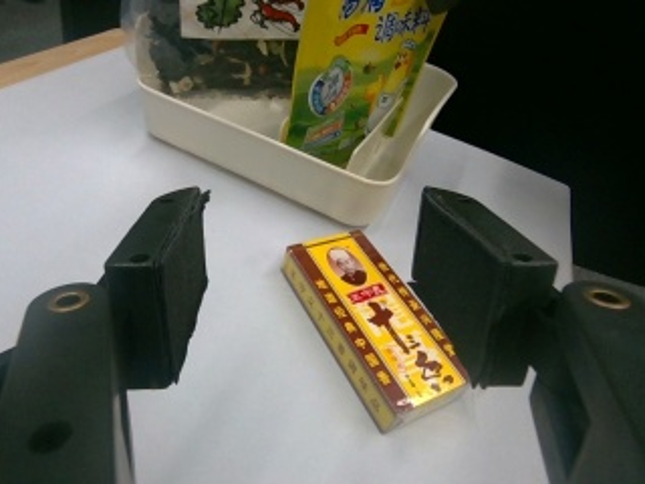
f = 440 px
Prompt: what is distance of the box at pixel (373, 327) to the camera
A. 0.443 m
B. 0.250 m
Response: B

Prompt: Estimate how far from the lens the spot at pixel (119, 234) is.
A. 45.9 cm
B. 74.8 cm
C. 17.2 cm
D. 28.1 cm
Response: D

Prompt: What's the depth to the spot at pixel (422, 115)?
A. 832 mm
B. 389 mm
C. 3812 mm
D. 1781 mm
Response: B

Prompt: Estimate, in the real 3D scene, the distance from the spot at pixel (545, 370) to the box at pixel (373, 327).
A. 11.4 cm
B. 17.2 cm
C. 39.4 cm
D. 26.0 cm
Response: B

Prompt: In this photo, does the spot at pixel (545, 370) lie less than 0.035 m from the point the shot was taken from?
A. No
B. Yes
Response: A

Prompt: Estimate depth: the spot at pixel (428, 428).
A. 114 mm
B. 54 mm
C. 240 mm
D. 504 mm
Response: C

